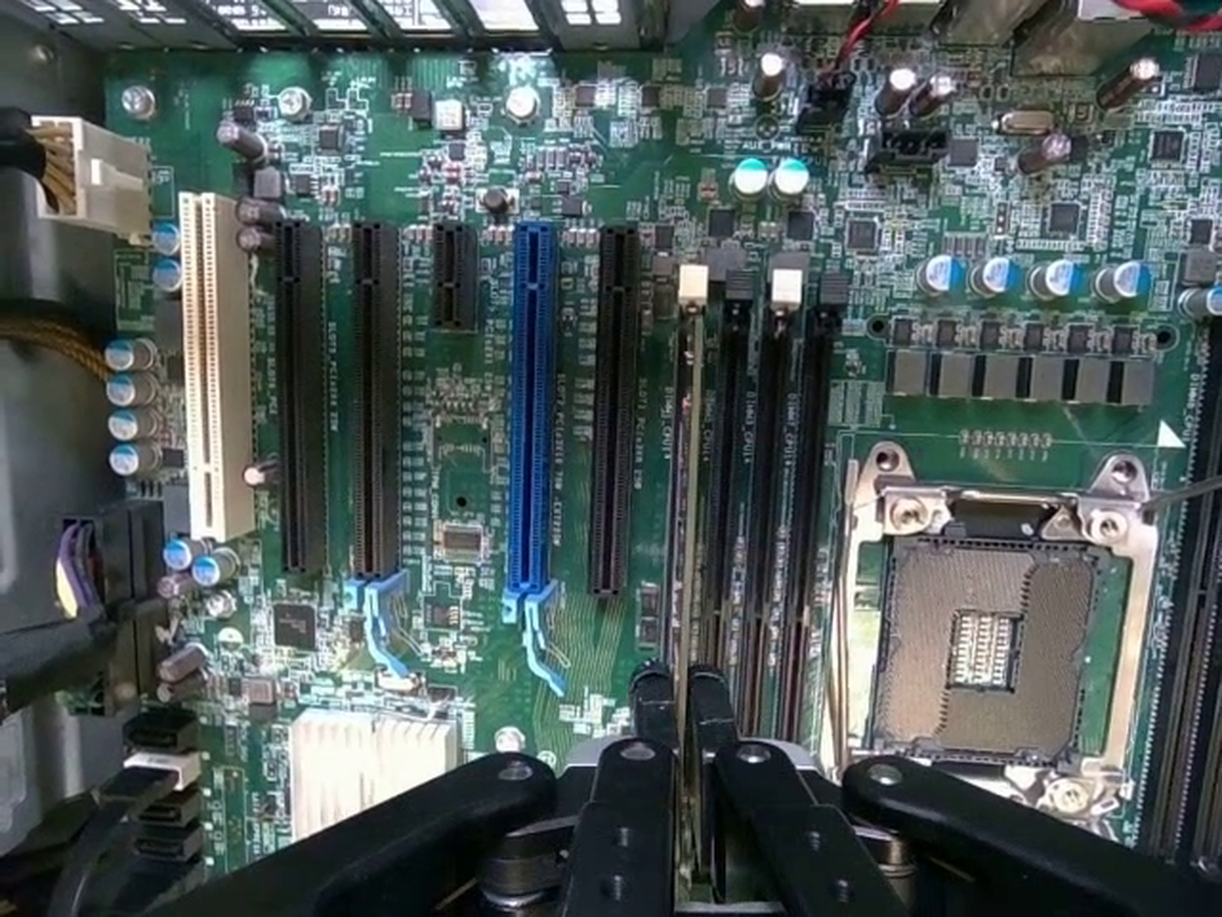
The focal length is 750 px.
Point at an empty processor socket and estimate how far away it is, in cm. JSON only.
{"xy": [984, 633], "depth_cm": 18.8}
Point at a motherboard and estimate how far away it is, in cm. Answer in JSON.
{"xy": [461, 497], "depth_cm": 19.7}
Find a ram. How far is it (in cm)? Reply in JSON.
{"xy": [686, 480], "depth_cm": 18.9}
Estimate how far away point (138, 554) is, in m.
0.196
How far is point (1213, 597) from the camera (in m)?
0.181
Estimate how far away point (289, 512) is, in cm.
19.3
